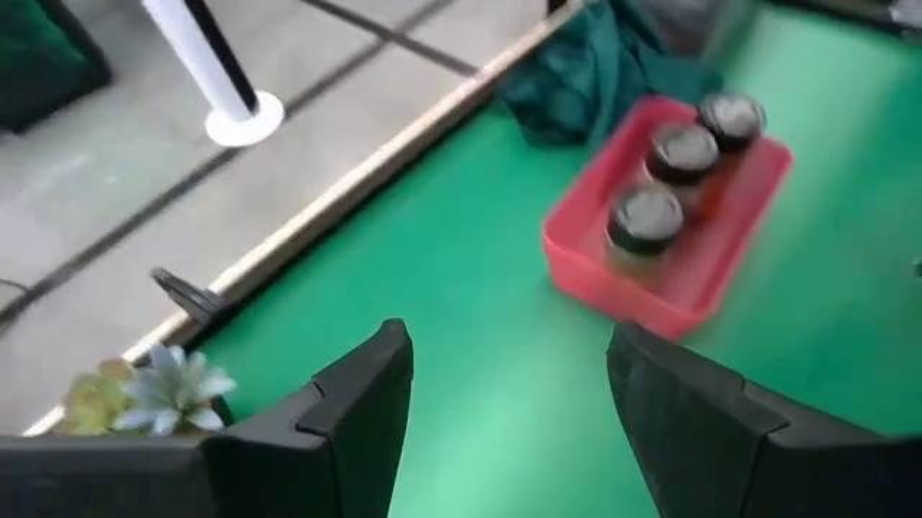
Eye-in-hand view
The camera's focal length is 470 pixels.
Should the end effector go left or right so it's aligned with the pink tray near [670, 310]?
right
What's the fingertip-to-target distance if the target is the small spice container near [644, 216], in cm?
approximately 21.2cm
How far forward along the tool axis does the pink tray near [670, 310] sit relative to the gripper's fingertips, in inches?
approximately 6.9in
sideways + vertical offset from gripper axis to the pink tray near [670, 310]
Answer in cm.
right: 12.1cm, down: 7.5cm
